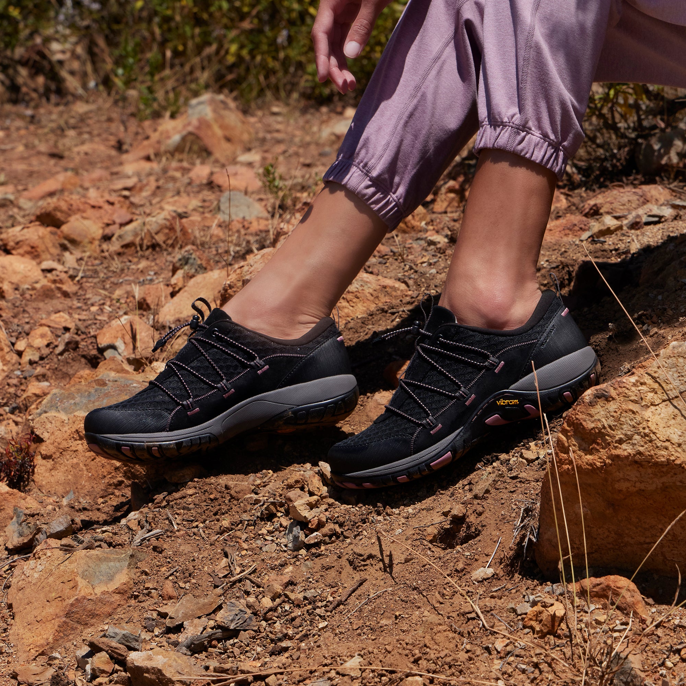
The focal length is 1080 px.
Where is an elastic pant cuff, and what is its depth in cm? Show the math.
Location: (522, 145)
Opposite edges: (478, 129), (566, 160)
Span in the image = √((566 − 478)² + (160 − 129)²) = 93 px
Physical span ≈ 8.2 cm
Distance from the camera = focal length × physical span ÷ span in the image = 1080 × 8.2 ÷ 93 = 95.2 cm
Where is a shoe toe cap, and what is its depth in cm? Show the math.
Location: (124, 421)
Opposite edges: (83, 421), (168, 420)
Span in the image = √((168 − 83)² + (421 − 420)²) = 85 px
Physical span ≈ 8.0 cm
Distance from the camera = focal length × physical span ÷ span in the image = 1080 × 8.0 ÷ 85 = 101.6 cm
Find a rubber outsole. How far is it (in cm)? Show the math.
Location: (215, 438)
Opposite edges: (92, 450), (355, 405)
Span in the image = √((355 − 92)² + (450 − 405)²) = 267 px
Physical span ≈ 25.9 cm
Distance from the camera = focal length × physical span ÷ span in the image = 1080 × 25.9 ÷ 267 = 104.8 cm
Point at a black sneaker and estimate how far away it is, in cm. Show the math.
Location: (228, 390)
Opposite edges: (84, 429), (347, 359)
Span in the image = √((347 − 84)² + (429 − 359)²) = 272 px
Physical span ≈ 26.7 cm
Distance from the camera = focal length × physical span ÷ span in the image = 1080 × 26.7 ÷ 272 = 106.0 cm
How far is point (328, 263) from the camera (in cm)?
105.2
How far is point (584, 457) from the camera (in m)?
0.853
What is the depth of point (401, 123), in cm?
103.1
